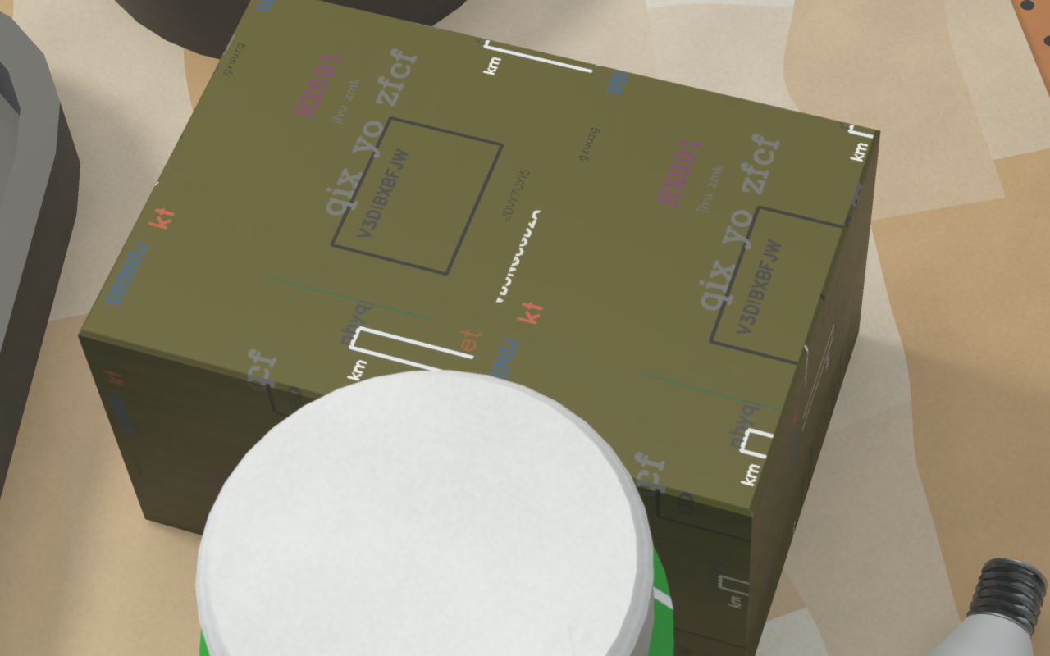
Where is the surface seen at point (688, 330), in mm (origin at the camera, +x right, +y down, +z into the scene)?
(27, 0, 406)

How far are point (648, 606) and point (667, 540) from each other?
101 millimetres

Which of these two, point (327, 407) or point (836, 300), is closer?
point (327, 407)

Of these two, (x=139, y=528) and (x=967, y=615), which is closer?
(x=967, y=615)

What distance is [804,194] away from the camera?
16.54 inches

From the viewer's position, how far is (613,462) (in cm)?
31.2

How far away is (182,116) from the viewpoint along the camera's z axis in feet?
1.701

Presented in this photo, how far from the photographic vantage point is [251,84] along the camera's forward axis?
43.9 cm

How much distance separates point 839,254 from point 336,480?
0.428 ft

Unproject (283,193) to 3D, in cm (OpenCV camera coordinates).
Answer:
(-4.1, -2.3, 42.6)

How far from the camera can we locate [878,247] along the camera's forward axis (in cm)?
49.1

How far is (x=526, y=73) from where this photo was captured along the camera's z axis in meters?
0.438

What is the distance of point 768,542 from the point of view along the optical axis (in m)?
0.418

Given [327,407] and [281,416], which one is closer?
[327,407]

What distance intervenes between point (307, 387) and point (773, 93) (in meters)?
0.151

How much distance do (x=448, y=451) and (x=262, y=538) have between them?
26 millimetres

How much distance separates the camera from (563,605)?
30.1 centimetres
